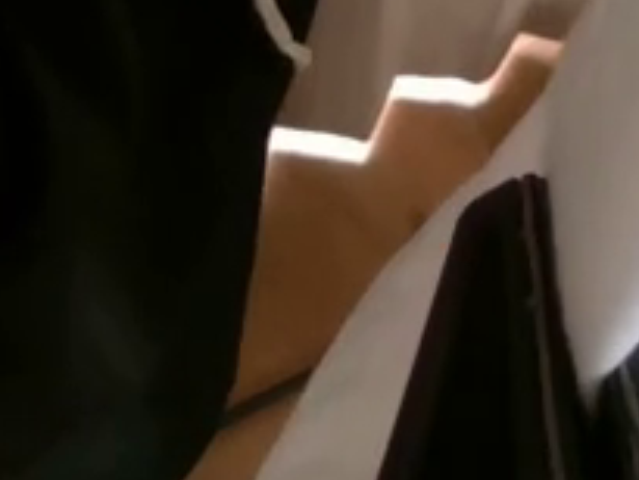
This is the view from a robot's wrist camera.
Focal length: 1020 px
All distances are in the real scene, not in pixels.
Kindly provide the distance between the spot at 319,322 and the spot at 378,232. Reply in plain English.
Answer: distance from the spot at 319,322 to the spot at 378,232 is roughly 0.166 m
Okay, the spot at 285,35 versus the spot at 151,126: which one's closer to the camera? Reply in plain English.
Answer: When the spot at 285,35 and the spot at 151,126 are compared by distance to the camera, the closer is the spot at 151,126.
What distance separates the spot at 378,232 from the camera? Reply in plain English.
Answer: The camera's distance to the spot at 378,232 comes out to 1.432 m.
